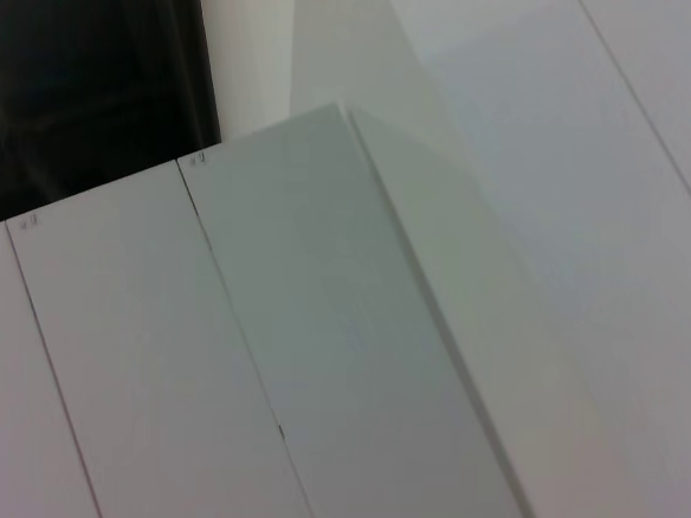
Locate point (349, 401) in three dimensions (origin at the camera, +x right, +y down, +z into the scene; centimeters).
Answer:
(0.9, 29.1, 145.9)

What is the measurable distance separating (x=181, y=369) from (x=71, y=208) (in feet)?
1.360

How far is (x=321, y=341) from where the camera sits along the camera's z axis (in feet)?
4.871

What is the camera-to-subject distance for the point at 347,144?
1.566 m

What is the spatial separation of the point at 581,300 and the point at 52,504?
1.108m

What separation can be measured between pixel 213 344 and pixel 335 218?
14.51 inches

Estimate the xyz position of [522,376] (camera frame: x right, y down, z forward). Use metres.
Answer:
(0.292, 0.194, 1.181)

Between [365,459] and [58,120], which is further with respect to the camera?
[58,120]

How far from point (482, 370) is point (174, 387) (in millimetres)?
620

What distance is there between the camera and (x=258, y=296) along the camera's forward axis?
1.504m

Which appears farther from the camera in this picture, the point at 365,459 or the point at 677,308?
the point at 365,459

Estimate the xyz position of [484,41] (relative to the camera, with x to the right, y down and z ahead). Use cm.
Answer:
(17.0, -26.5, 87.8)

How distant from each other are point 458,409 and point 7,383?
912 millimetres

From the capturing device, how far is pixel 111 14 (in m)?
4.058

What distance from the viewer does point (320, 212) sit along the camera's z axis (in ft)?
5.046

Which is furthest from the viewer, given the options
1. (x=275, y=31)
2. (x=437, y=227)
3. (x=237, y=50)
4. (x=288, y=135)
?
(x=237, y=50)

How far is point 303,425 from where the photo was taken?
1.452 m

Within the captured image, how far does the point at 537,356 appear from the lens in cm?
108.8

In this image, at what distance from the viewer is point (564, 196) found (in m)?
0.831

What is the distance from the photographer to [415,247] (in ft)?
4.871

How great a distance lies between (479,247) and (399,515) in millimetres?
595

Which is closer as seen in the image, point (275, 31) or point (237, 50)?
point (275, 31)

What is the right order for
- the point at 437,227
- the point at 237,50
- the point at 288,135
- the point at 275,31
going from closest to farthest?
the point at 437,227
the point at 288,135
the point at 275,31
the point at 237,50
